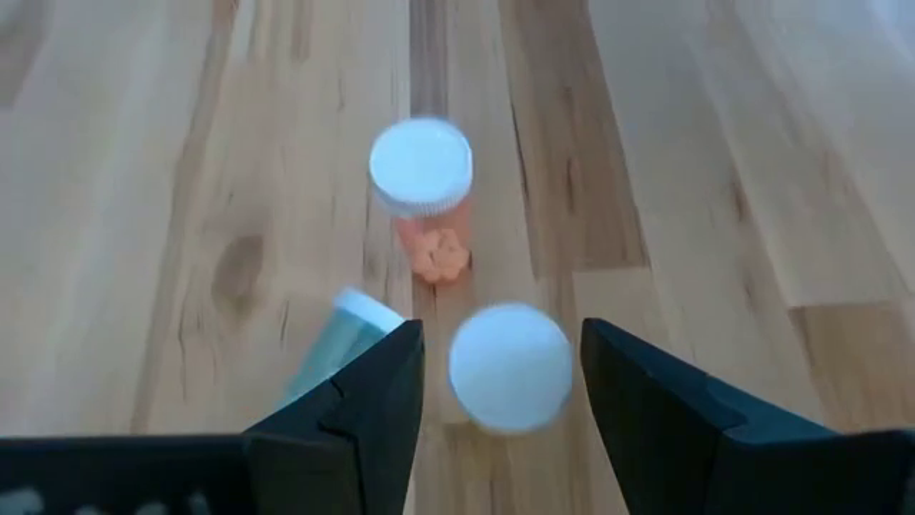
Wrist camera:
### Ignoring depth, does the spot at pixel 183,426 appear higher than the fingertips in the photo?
No.

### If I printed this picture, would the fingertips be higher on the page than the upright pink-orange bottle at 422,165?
No.

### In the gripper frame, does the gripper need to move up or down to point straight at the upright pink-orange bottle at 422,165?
Up.

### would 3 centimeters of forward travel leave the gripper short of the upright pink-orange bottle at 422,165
No.

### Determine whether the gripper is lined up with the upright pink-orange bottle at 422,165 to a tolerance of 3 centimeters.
No.

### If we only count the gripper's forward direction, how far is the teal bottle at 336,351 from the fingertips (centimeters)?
Roughly 2.9 centimeters.

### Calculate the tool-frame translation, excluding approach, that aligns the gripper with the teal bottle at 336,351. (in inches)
Left by 2.0 inches and down by 0.9 inches.

